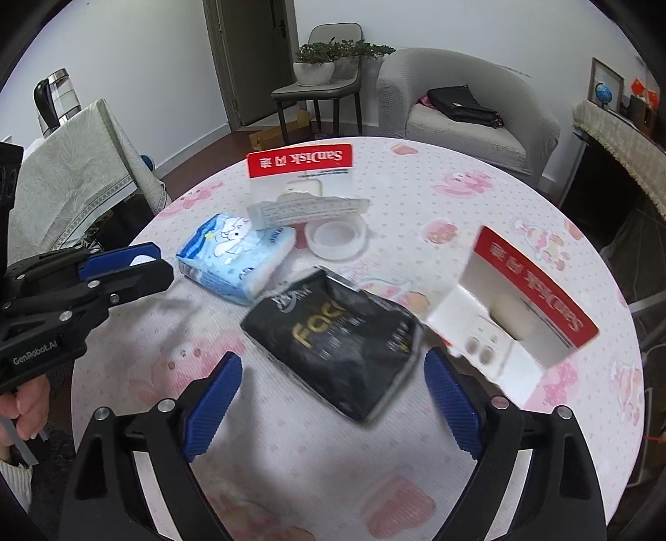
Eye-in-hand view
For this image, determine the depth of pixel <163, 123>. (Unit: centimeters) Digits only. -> 136.4
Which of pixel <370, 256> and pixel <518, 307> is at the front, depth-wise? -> pixel <518, 307>
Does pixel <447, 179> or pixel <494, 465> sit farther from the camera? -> pixel <447, 179>
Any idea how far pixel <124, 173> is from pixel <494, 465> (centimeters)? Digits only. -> 75.5
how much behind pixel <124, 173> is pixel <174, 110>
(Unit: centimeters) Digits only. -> 94.1
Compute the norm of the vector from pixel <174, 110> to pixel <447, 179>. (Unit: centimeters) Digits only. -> 216.7
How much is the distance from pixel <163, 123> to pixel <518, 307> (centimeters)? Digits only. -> 223.9
